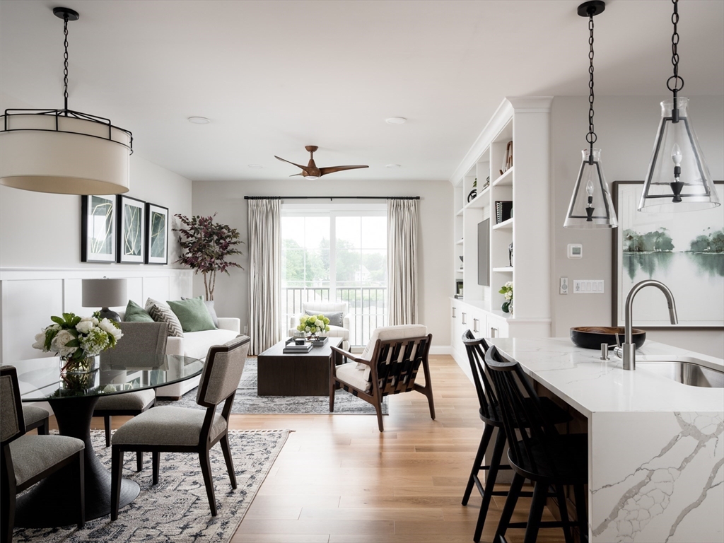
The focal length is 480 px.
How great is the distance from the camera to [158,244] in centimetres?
625

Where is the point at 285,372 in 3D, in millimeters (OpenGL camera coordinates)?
(-753, -1005, -4742)

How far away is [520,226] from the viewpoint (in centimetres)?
390

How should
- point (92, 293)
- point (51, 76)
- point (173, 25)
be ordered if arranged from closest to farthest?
point (173, 25) → point (51, 76) → point (92, 293)

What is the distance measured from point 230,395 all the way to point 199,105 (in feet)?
8.44

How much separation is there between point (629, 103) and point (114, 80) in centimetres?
398

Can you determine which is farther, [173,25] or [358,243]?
[358,243]

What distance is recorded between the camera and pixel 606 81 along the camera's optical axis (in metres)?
3.58

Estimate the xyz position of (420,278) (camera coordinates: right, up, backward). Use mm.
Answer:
(893, -103, -7332)

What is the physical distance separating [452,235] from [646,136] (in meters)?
3.60

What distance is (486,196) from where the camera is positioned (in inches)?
212

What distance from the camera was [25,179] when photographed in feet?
7.39

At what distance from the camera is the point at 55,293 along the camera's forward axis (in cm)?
420

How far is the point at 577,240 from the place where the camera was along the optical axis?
3.82 meters

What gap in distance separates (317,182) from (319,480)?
17.0 feet

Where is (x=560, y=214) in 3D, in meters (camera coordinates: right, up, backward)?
(1.59, 0.46, -3.84)

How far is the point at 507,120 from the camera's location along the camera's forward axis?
4.09 meters

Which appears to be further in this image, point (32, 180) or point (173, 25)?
point (173, 25)

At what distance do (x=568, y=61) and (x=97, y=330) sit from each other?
333 cm

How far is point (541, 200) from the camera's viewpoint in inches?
153

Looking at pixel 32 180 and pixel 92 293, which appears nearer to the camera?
pixel 32 180

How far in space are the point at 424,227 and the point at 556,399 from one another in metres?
5.10

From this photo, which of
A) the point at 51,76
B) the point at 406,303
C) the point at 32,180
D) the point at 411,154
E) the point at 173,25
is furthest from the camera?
the point at 406,303
